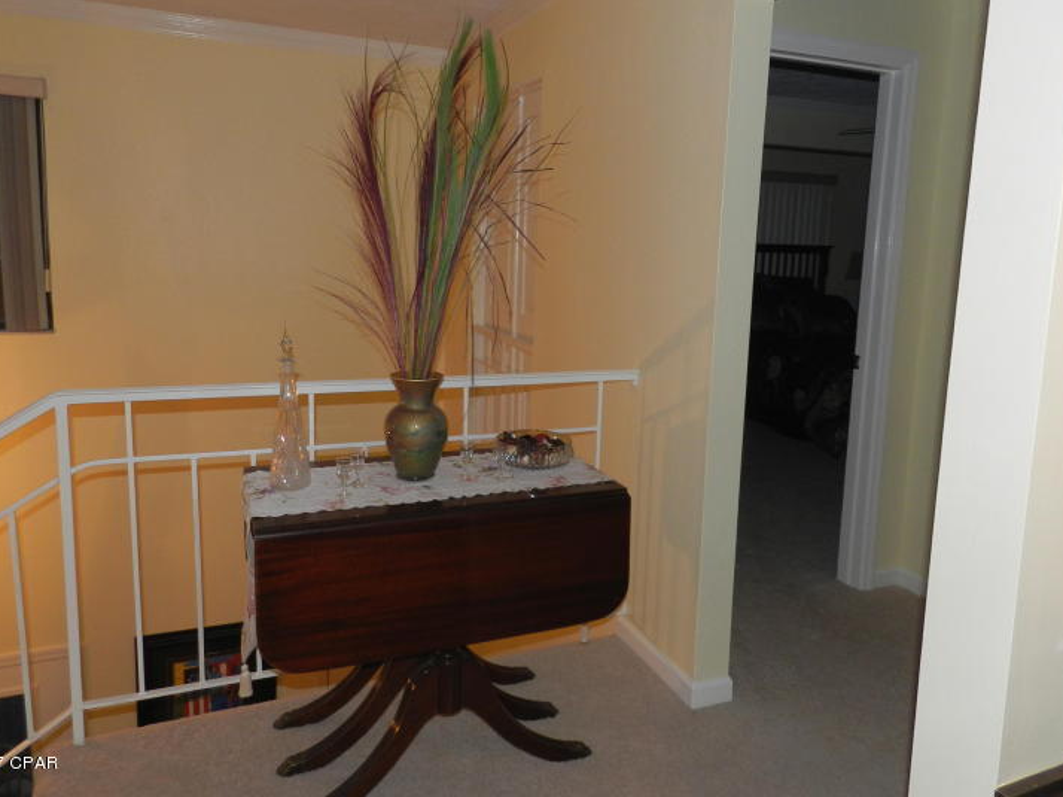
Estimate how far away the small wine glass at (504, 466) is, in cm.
212.8
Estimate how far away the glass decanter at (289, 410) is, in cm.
199.0
